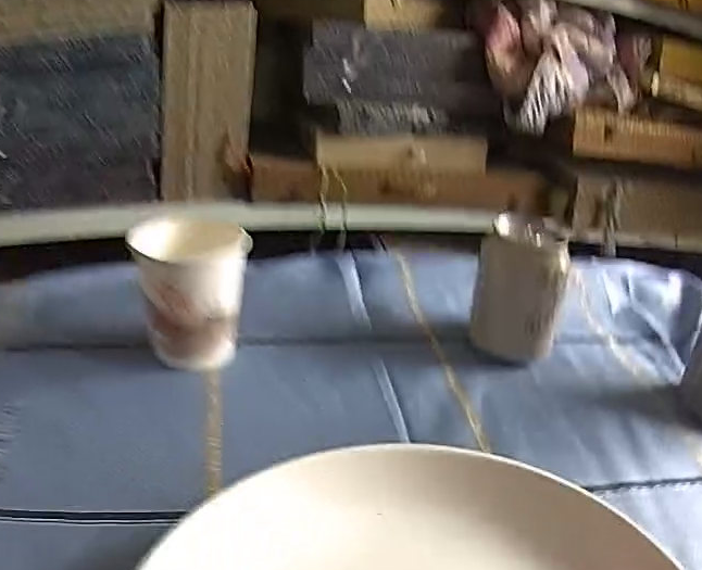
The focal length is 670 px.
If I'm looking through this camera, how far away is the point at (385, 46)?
About 123.2 centimeters.

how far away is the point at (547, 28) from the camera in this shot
About 124.7 centimeters.

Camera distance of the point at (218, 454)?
About 35.0 centimeters.

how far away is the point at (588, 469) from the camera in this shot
About 37.1 centimeters.

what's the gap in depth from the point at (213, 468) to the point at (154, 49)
About 81.1 centimeters.

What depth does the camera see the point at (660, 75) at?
About 124.8 centimeters.

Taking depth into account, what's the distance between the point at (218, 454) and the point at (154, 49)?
About 100.2 centimeters.

